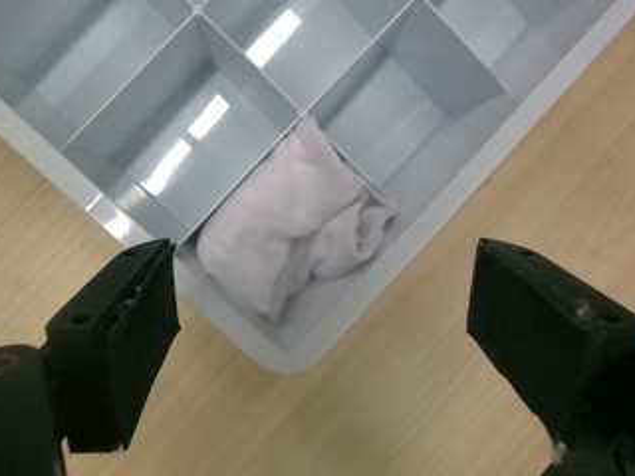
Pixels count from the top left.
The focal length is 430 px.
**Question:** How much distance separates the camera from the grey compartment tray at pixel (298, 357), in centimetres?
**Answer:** 15.6

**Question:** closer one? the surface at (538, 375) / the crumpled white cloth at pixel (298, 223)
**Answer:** surface at (538, 375)

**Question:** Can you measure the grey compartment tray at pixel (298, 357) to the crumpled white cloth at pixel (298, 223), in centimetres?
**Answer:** 5.6

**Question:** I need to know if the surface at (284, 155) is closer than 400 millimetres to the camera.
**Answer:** yes

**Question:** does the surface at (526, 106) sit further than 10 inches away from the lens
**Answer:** no

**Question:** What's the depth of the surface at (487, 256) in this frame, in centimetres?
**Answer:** 9.3

